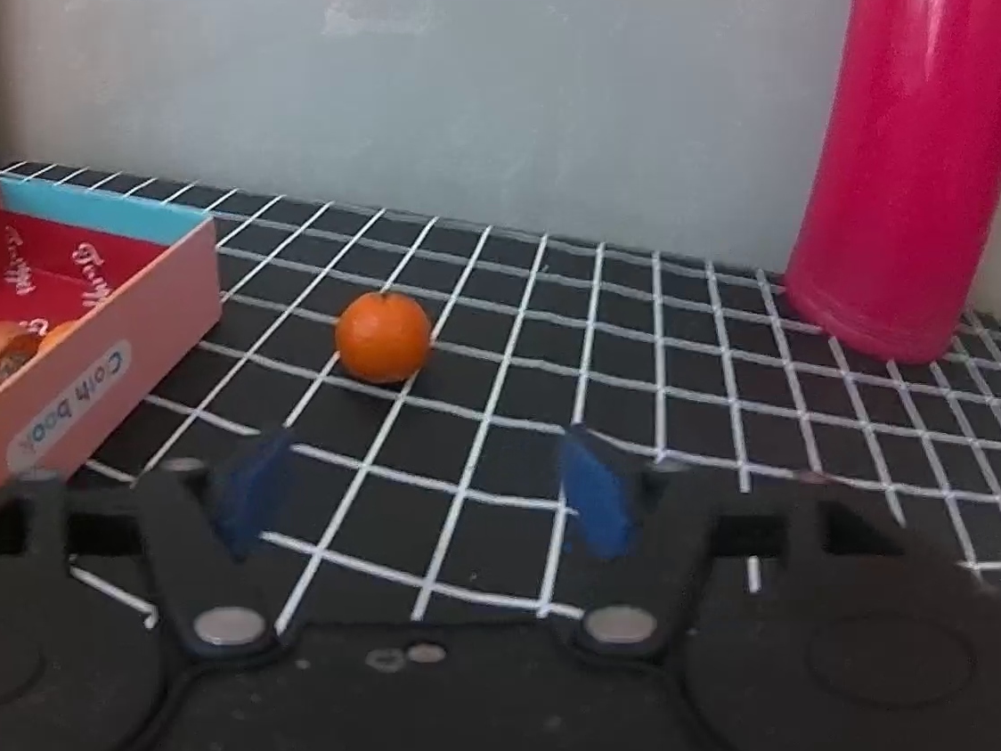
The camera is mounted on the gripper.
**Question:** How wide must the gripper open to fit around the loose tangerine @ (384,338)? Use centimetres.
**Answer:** 4

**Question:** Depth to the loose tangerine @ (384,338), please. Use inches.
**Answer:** 11

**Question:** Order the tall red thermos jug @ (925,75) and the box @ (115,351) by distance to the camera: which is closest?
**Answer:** box

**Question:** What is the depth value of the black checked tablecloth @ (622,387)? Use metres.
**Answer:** 0.31

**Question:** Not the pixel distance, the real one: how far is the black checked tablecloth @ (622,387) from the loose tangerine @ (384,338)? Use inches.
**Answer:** 5

